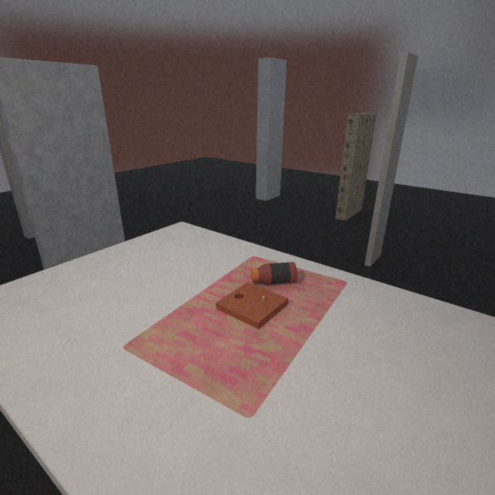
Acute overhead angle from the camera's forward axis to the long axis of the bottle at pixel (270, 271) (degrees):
80 deg
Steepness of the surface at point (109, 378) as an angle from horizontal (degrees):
0 deg
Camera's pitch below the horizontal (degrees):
24 deg
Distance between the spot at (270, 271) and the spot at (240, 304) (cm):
11 cm
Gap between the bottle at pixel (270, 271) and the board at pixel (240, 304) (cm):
1 cm
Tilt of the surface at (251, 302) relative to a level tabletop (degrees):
0 deg
